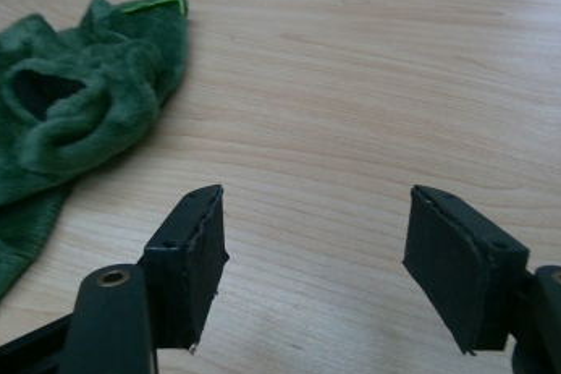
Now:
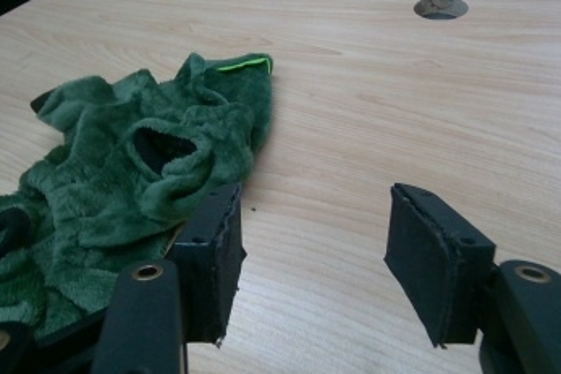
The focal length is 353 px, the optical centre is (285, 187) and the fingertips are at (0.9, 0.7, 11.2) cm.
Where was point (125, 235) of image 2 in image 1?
[2, 193]
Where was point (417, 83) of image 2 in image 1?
[345, 19]
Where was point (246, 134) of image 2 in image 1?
[146, 71]
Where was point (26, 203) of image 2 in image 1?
out of view
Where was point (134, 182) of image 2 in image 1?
[15, 133]
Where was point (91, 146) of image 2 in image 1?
out of view
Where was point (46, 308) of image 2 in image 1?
out of view
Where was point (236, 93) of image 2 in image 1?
[143, 34]
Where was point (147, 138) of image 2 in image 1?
[33, 84]
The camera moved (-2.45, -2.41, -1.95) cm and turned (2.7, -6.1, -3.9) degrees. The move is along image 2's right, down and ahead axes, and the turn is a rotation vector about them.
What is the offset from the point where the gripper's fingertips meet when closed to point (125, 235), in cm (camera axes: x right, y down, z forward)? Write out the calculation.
Same point in image 1: (2, 193)
Lens distortion: small
Without the rotation = (2, 193) rotated by (-2.7, 6.1, 3.9) degrees = (59, 192)
Shift in x = 59 − 125 = -66 px
Pixels from centre = 59 − 285 = -226 px
Depth = (focal length × move right − pixels from centre × move ahead) ÷ shift = (353 × (-2.45) − (-226) × (-1.95)) ÷ (-66) = (-864.85 − 440.7) ÷ (-66) = -1305.55 ÷ (-66) = 19.8 cm
Right of the camera = (x − centre x) × depth ÷ focal length = (125 − 285) × 19.8 ÷ 353 = -9.0 cm
Down from the camera = (y − centre y) × depth ÷ focal length = (235 − 187) × 19.8 ÷ 353 = 2.7 cm
From the fingertips = (right, down, depth) − fingertips = (-9.0, 2.7, 19.8) − (0.9, 0.7, 11.2) = (-9.9, 2.0, 8.6) cm
Between the fingers? no
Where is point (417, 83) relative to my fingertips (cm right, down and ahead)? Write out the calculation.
Same point in image 1: (345, 19)
Lens distortion: small
Without the rotation = (345, 19) rotated by (-2.7, 6.1, 3.9) degrees = (394, 41)
Shift in y = 41 − 83 = -42 px
Pixels from centre = 41 − 187 = -146 px
Depth = (focal length × move down − pixels from centre × move ahead) ÷ shift = (353 × (-2.41) − (-146) × (-1.95)) ÷ (-42) = (-850.73 − 284.7) ÷ (-42) = -1135.43 ÷ (-42) = 27.0 cm
Right of the camera = (x − centre x) × depth ÷ focal length = (417 − 285) × 27.0 ÷ 353 = 10.1 cm
Down from the camera = (y − centre y) × depth ÷ focal length = (83 − 187) × 27.0 ÷ 353 = -8.0 cm
From the fingertips = (right, down, depth) − fingertips = (10.1, -8.0, 27.0) − (0.9, 0.7, 11.2) = (9.2, -8.7, 15.8) cm
Between the fingers? no
